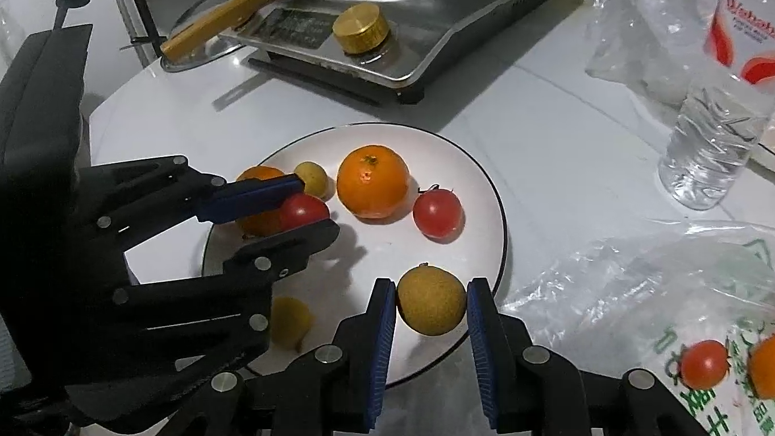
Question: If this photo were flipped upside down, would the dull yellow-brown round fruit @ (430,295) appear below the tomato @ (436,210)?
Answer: no

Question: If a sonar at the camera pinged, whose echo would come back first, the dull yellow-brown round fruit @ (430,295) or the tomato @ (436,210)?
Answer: the dull yellow-brown round fruit

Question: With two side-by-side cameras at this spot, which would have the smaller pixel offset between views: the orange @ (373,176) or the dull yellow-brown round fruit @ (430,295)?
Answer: the orange

